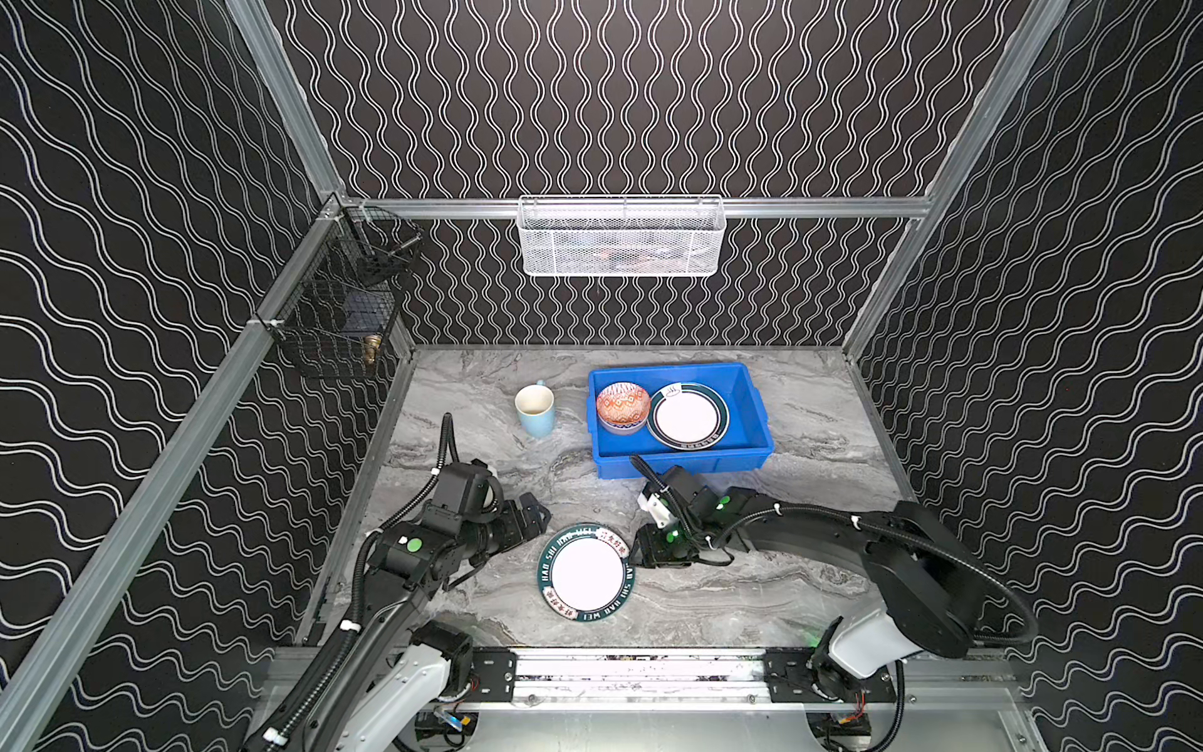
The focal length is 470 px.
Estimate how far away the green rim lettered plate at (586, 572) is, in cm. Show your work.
True span ≈ 17.8 cm
Opposite edges: (564, 527), (609, 617)
Span in the image = sqrt((609 - 564)^2 + (617 - 527)^2) = 101 px
Depth = focal length * true span / span in the image = 470 * 17.8 / 101 = 82.8 cm
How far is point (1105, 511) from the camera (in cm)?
60.5
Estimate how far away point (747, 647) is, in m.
0.792
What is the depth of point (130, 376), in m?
0.533
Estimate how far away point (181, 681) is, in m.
0.605
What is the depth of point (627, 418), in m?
1.032
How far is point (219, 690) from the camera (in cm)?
66.7
